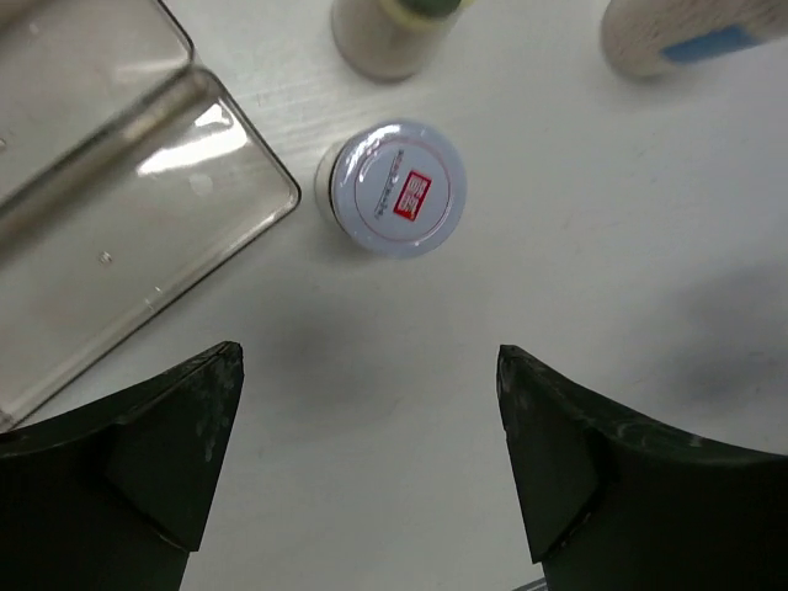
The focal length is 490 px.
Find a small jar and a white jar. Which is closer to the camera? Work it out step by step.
Small jar: pixel (389, 185), depth ≈ 21.3 cm
White jar: pixel (653, 37), depth ≈ 28.2 cm
Comparison: 21.3 < 28.2
Closer: small jar
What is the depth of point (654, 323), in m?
0.383
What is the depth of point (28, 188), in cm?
26.3
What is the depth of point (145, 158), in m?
0.273
